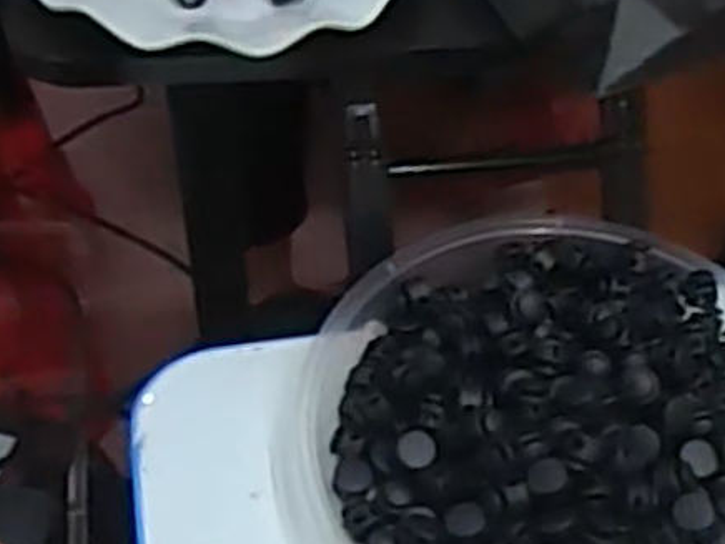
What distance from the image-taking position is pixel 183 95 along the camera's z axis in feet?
3.43

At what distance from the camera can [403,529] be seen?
0.46m

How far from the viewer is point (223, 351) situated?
1.775 ft

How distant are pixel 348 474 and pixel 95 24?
21.6 centimetres

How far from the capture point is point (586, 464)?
44.0 cm

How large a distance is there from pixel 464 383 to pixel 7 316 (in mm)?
543

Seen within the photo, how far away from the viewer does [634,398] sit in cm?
46.8

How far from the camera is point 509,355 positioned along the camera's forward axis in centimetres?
48.5

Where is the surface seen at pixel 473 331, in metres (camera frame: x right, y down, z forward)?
(0.050, 0.027, 0.510)

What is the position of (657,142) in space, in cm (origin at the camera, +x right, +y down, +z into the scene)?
(19.2, -8.5, 72.0)

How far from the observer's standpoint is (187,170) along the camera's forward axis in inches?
44.03

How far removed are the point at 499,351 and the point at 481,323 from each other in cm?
2.7

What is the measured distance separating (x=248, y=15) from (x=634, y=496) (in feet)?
0.91

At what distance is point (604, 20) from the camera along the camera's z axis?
47.2 centimetres

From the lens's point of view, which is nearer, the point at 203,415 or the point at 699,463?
the point at 699,463

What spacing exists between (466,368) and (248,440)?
102 millimetres

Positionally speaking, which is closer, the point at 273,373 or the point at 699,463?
the point at 699,463

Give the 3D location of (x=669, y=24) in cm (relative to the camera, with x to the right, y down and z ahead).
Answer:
(18.1, -14.7, 65.4)

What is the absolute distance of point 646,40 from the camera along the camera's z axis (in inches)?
26.09

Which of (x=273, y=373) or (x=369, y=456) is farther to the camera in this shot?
(x=273, y=373)

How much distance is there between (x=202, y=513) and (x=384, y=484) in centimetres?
7.9
